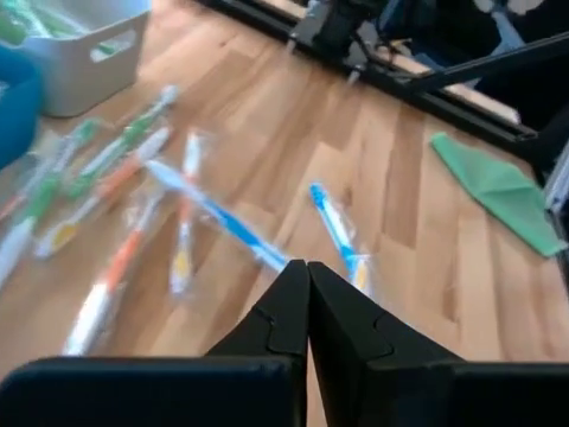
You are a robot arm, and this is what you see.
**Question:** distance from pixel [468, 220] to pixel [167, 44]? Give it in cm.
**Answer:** Best guess: 42.8 centimetres.

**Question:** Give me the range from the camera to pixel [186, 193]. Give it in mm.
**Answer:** Pixel [186, 193] sits about 329 millimetres away.

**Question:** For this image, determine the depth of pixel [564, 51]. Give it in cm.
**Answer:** Depth: 51.2 centimetres.

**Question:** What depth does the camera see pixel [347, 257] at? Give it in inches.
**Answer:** Close to 13.8 inches.

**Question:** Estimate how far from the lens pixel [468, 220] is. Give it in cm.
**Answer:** It's roughly 45.7 centimetres from the lens.

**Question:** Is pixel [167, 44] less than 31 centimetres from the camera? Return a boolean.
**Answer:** false

